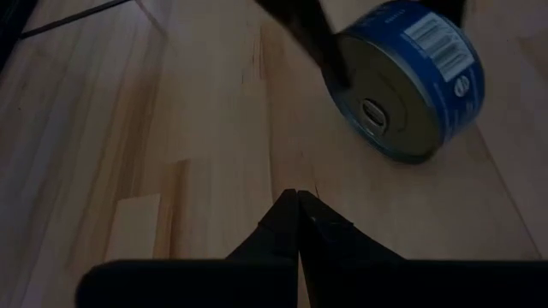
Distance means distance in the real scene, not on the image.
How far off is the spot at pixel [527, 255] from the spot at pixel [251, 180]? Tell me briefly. 16.4 cm or so.
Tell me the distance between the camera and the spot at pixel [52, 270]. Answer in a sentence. I'd estimate 21.6 cm.
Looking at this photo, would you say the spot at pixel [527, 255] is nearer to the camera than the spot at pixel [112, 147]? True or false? True
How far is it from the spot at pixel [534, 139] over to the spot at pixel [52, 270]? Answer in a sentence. It comes to 34.9 cm.
